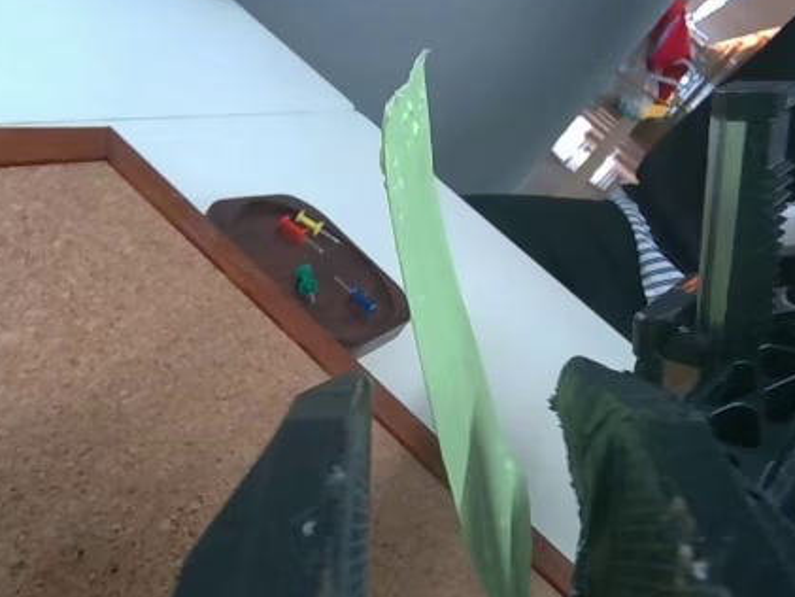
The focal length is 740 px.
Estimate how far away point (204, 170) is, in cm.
36.8
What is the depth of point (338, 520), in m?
0.07
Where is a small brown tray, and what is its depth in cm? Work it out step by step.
Pixel: (261, 220)
Opposite edges: (242, 197), (392, 339)
Size in pixels = sqrt((392 - 242)**2 + (339 - 197)**2) = 207 px
Physical size ~ 9.4 cm
Distance = focal length * physical size / size in pixels = 740 * 9.4 / 207 = 33.6 cm
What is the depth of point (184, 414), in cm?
21.1
